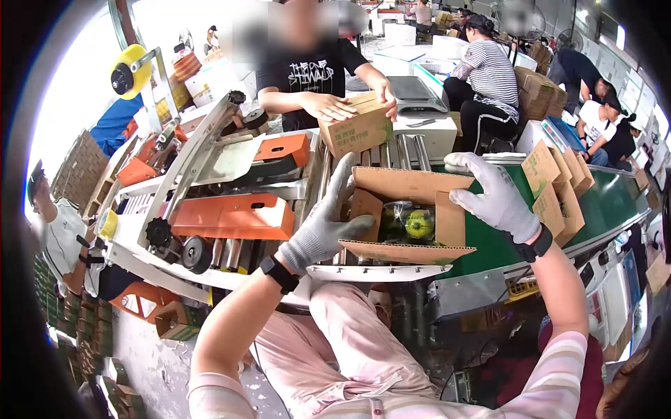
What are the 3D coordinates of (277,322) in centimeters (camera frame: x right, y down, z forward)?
(-21.8, 31.0, 54.2)

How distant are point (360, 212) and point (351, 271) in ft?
0.497

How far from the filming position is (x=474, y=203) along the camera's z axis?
0.877 feet

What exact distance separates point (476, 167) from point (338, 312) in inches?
15.93

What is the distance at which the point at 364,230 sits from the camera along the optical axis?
315 millimetres

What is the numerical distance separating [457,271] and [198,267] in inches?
24.94

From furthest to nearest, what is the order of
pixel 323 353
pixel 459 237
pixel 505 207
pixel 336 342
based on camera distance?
pixel 323 353 → pixel 336 342 → pixel 459 237 → pixel 505 207

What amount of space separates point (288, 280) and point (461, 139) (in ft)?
4.022

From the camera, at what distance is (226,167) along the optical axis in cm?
42.7

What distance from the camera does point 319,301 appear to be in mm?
478

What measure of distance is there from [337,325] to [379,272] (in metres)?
0.164

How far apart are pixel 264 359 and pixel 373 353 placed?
0.296 meters

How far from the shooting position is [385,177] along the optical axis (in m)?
0.308

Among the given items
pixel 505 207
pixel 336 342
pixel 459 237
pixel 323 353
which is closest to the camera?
pixel 505 207

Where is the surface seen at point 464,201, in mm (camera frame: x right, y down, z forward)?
(162, -21, 281)

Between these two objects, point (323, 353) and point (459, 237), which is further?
point (323, 353)

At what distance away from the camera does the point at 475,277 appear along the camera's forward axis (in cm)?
51.0

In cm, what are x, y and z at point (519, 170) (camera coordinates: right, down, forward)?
(71.1, -19.3, 69.8)

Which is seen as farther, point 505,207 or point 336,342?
point 336,342

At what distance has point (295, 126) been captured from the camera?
0.855m

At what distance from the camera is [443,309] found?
18.70 inches

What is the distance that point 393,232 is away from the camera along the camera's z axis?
1.164 ft
